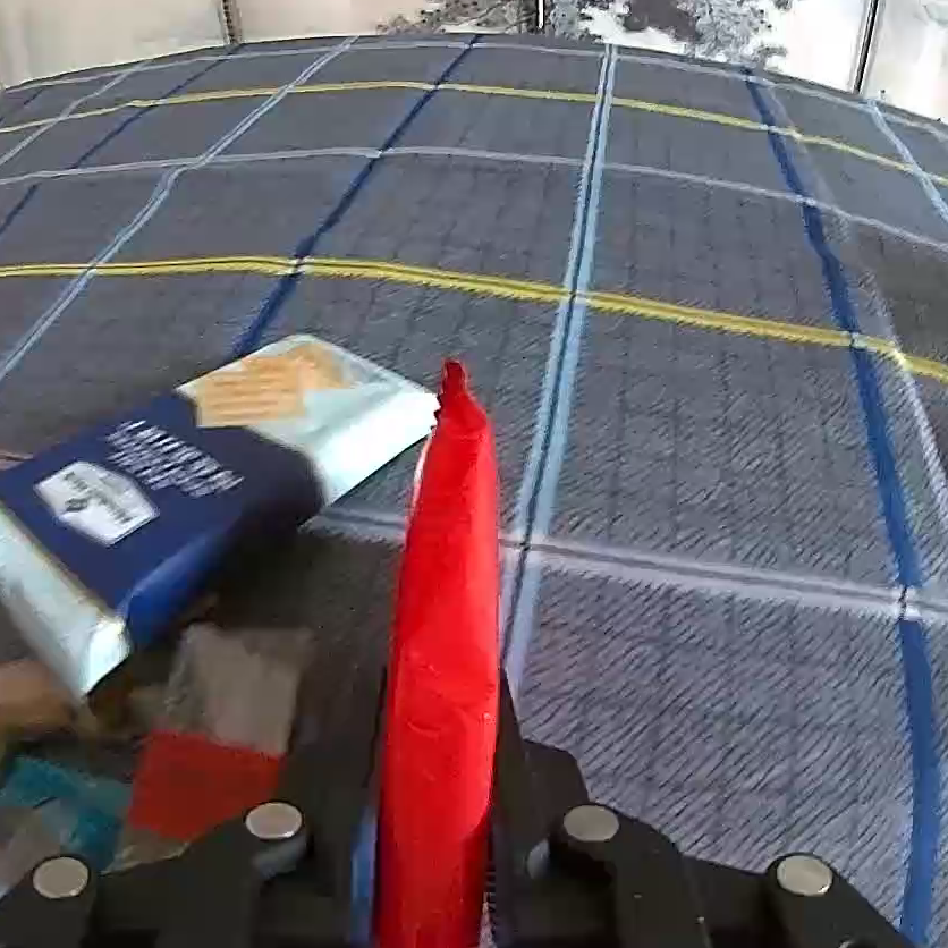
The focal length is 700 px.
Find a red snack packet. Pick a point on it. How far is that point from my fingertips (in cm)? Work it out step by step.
Where the fingertips would meet: at (433, 694), depth: about 12.9 cm
Red snack packet: at (443, 626), depth: about 9.5 cm
Forward = object depth - fingertip depth = 9.5 - 12.9 = -3.4 cm
Right of the fingertips: about 0.1 cm
Down from the fingertips: about -1.9 cm
Total distance = sqrt(forward^2 + right^2 + down^2) = sqrt((-3.4)^2 + 0.1^2 + (-1.9)^2) = 3.9 cm
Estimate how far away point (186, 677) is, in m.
0.116
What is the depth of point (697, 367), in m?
0.207
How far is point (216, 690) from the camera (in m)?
0.115
